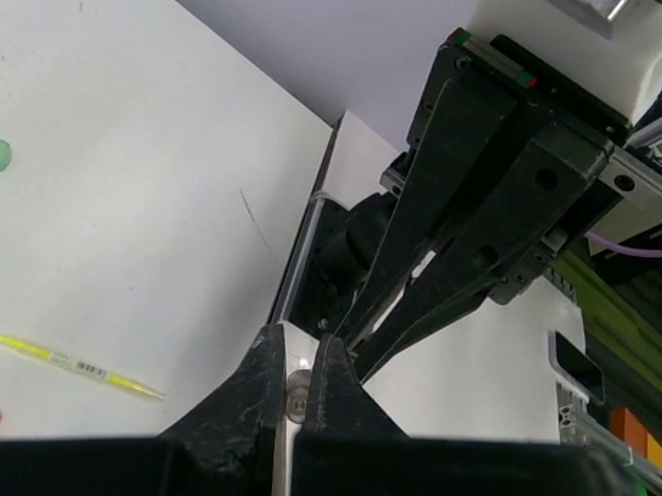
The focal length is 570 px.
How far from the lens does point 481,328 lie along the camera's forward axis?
83.7cm

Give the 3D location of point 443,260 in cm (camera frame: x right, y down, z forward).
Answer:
(3.9, 0.5, 19.4)

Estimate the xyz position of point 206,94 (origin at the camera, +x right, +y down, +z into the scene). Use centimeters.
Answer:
(-15.0, -18.5, 69.3)

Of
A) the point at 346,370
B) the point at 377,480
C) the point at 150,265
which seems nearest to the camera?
the point at 377,480

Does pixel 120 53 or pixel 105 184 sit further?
pixel 120 53

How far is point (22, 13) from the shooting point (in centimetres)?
57.5

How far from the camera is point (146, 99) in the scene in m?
0.63

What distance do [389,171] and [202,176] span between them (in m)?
0.41

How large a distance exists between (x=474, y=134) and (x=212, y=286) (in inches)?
17.07

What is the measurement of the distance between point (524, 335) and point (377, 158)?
369mm

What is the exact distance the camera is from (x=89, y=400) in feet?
1.45

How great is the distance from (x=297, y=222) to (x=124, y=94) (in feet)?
0.78

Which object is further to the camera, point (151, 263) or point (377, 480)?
point (151, 263)

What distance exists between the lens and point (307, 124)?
2.614 feet

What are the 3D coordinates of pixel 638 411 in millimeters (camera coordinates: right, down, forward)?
(1580, 843, 2844)

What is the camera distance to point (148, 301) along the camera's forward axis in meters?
0.52

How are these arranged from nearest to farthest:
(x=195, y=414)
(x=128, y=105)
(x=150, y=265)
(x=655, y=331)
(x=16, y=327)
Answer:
(x=195, y=414) → (x=16, y=327) → (x=150, y=265) → (x=128, y=105) → (x=655, y=331)

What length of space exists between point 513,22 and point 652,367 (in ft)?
11.83

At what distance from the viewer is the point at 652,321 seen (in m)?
3.52

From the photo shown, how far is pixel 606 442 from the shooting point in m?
0.86

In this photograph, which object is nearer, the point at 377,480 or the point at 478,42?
the point at 377,480

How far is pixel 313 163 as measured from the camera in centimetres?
76.4

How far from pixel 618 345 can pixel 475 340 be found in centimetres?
262.7
